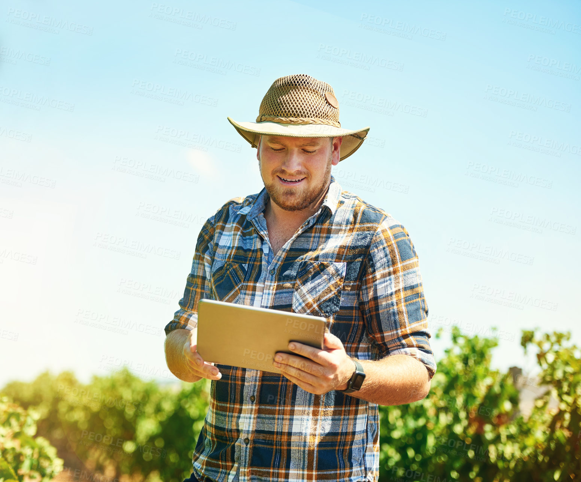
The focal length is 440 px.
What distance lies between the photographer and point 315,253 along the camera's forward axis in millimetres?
2072

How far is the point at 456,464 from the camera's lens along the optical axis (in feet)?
12.8

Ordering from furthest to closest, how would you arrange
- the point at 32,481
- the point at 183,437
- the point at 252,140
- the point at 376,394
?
the point at 183,437, the point at 32,481, the point at 252,140, the point at 376,394

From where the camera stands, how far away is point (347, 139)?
2.54 m

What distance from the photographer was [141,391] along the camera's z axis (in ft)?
18.6

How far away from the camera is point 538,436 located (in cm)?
366

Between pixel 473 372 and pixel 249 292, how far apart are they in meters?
3.16

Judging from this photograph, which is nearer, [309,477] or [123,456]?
[309,477]

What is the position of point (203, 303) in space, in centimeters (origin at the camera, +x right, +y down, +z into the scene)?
(-31, 22, 158)

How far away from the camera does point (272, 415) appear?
1855 millimetres

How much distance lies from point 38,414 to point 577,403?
178 inches

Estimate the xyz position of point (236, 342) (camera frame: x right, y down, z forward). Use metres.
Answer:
(-0.20, 0.38, 1.65)

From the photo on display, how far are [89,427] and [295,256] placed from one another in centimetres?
528

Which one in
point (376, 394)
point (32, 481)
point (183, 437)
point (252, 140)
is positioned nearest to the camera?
point (376, 394)

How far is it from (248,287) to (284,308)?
216 mm

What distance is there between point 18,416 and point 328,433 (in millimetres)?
3170

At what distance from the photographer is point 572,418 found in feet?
11.3

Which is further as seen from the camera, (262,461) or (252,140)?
(252,140)

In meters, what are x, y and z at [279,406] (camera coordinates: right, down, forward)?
(-0.05, 0.70, 1.86)

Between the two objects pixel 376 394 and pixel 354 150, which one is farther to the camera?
pixel 354 150

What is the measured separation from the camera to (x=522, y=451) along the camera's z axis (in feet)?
12.2

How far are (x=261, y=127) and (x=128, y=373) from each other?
4929 millimetres

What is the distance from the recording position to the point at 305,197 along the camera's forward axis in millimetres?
2176
